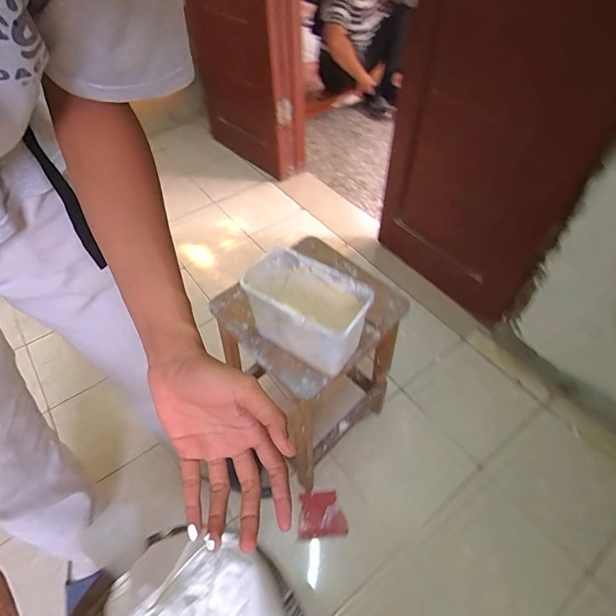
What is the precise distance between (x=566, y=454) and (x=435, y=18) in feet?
3.952

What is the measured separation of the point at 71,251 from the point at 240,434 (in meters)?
0.315

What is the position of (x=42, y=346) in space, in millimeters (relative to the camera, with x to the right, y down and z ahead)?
(-870, 127, 1275)

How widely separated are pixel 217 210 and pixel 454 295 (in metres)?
1.102

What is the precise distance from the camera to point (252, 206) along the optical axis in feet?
6.063

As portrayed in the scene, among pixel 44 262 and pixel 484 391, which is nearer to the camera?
pixel 44 262

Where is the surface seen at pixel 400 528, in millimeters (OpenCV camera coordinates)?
(241, 571, 1010)

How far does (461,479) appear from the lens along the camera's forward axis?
1.075 meters

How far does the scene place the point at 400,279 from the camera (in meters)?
1.556

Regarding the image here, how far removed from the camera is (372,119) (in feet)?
8.149

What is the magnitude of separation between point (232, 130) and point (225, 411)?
204.3 cm

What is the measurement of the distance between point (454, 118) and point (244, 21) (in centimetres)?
114.0

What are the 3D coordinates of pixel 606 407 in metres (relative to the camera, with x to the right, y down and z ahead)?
(0.878, 0.293, 1.145)

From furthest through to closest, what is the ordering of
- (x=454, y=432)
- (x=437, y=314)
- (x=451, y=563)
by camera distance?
1. (x=437, y=314)
2. (x=454, y=432)
3. (x=451, y=563)

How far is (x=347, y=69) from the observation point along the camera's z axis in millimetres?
2275

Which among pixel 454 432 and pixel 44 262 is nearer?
pixel 44 262

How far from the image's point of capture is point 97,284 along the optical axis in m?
0.502

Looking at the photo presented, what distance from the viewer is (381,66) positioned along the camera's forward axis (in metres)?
2.510

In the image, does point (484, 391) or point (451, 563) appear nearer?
point (451, 563)

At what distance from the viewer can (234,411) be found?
1.069 feet

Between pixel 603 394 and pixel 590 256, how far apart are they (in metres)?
0.426

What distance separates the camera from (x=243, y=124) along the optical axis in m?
1.955

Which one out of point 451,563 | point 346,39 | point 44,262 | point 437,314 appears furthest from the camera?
point 346,39
